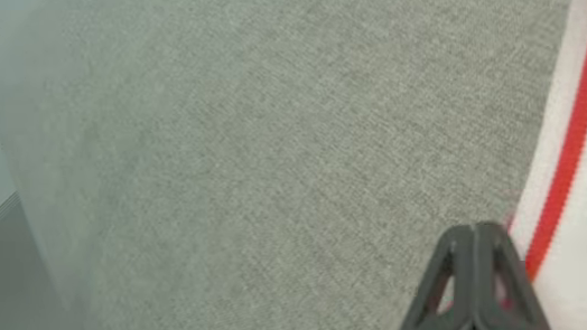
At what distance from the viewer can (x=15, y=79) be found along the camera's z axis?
396mm

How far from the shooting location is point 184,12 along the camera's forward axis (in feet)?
0.975

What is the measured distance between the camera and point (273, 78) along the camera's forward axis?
0.713ft

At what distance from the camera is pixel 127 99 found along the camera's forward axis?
28.5cm

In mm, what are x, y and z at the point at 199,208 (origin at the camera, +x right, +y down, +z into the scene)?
(-31, 16, 210)

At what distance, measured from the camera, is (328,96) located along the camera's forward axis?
0.628 feet

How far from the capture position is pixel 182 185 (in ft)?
0.734

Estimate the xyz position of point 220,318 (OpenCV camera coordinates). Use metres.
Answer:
(-0.022, 0.047, 0.178)

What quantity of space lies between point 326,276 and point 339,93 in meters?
0.065

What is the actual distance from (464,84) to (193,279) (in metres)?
0.109

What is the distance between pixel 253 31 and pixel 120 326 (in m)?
0.124

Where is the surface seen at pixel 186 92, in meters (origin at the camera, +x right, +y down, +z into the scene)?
(-0.043, -0.030, 0.253)

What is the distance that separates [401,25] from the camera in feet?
0.614

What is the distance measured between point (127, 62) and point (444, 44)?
0.185 meters

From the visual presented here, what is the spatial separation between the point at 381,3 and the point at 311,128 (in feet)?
0.175

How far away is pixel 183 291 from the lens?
19.7 cm

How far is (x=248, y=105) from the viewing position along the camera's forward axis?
22.0 cm

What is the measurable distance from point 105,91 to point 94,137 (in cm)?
2.8
